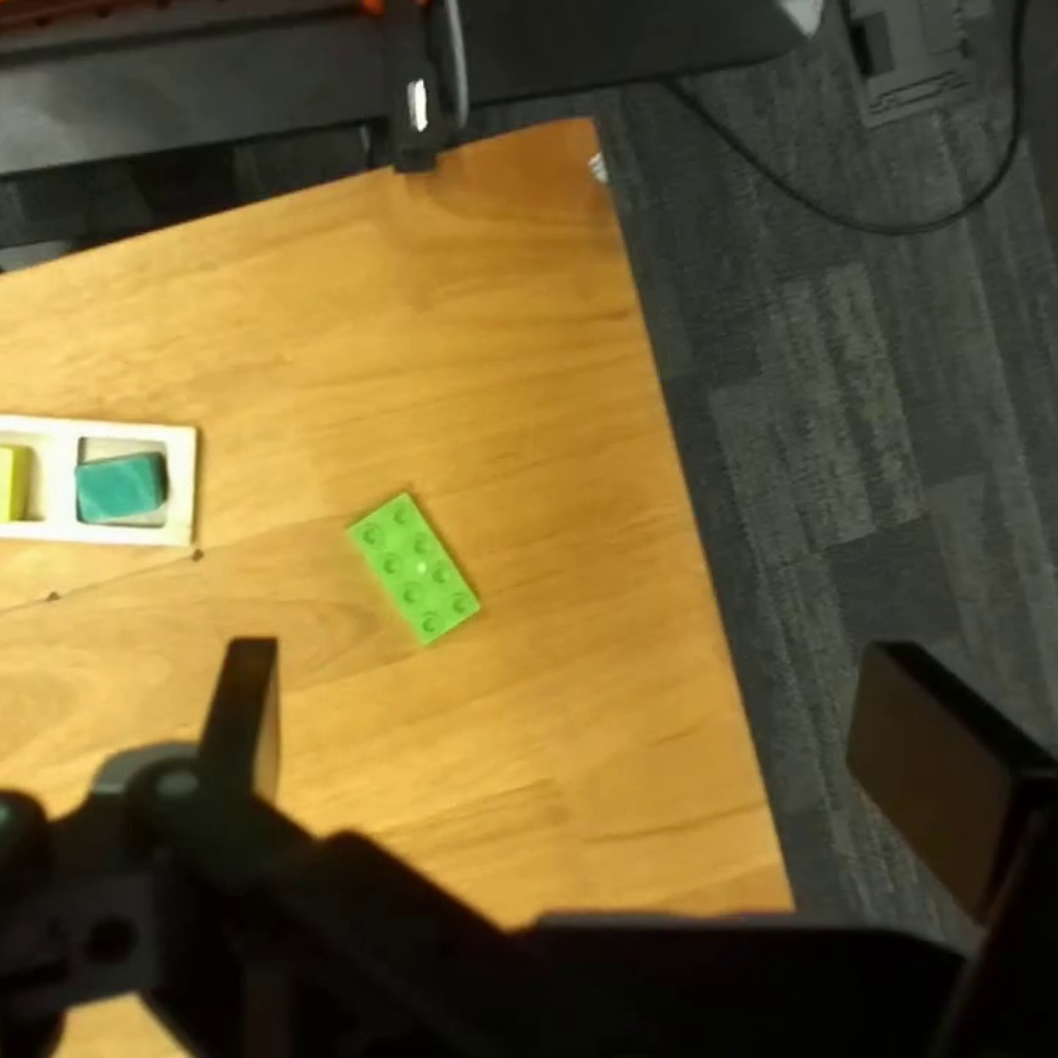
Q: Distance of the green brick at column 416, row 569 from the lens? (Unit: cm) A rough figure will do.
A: 48 centimetres
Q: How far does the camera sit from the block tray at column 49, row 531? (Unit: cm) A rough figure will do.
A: 47 centimetres
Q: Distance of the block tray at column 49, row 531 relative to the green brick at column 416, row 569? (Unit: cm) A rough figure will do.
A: 16 centimetres
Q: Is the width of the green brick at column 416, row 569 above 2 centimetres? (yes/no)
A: yes
